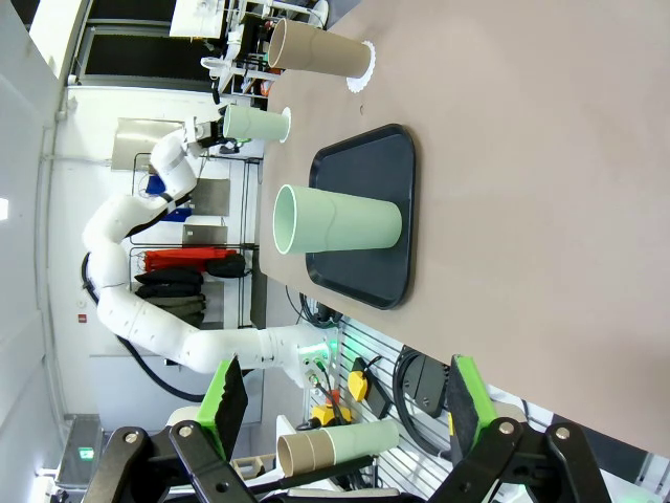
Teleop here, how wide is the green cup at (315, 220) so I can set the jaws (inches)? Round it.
About 3 inches across.
